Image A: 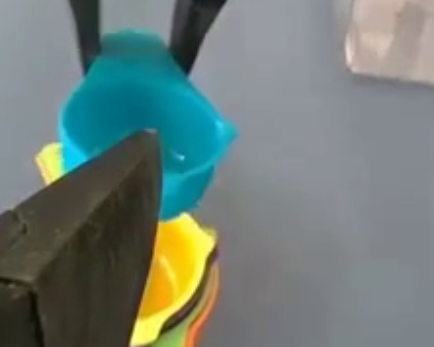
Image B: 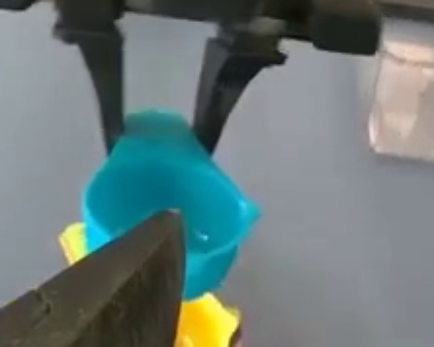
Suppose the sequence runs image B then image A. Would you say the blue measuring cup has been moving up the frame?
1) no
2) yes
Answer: 2)
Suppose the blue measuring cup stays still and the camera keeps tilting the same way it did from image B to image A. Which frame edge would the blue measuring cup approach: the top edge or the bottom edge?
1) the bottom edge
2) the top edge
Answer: 2)
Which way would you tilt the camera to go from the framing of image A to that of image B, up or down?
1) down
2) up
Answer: 2)
